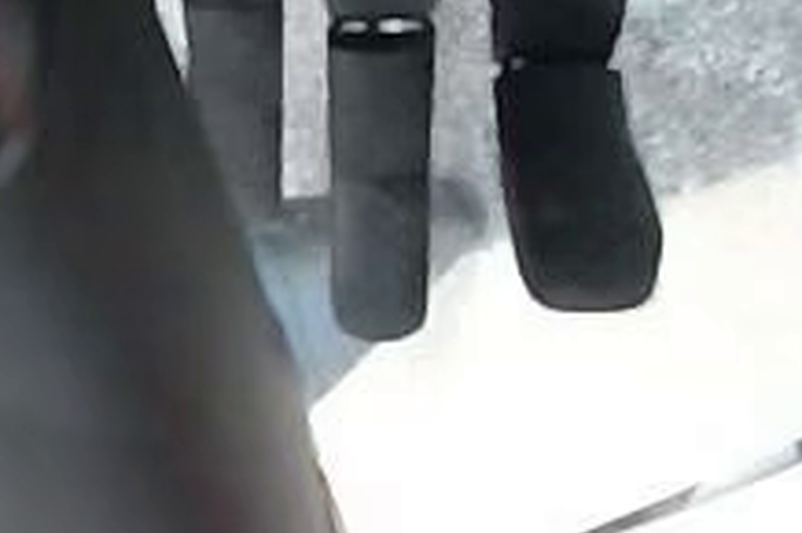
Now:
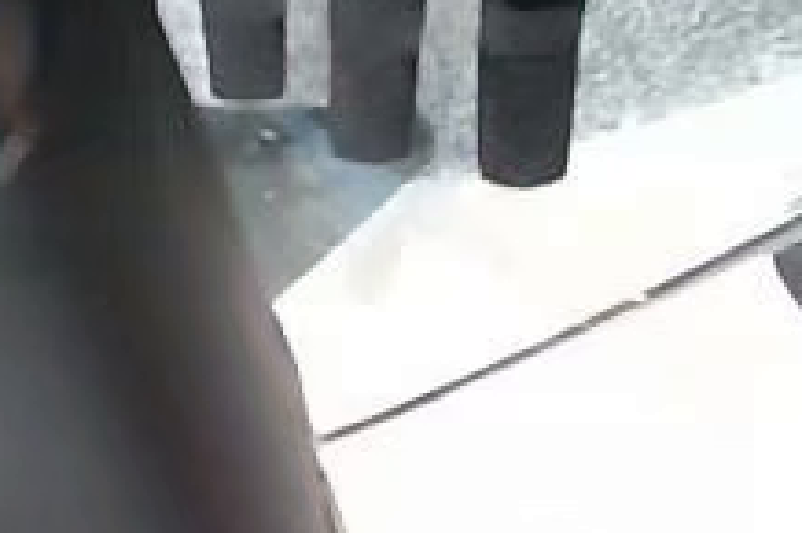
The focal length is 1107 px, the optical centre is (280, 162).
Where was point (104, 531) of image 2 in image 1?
on the gripper
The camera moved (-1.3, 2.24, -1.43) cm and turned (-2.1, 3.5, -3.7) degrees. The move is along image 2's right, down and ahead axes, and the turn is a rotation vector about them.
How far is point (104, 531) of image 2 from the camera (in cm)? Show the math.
Match in image 1: it moves with the camera, so can't triangulate
Estimated depth ≈ 5.4 cm
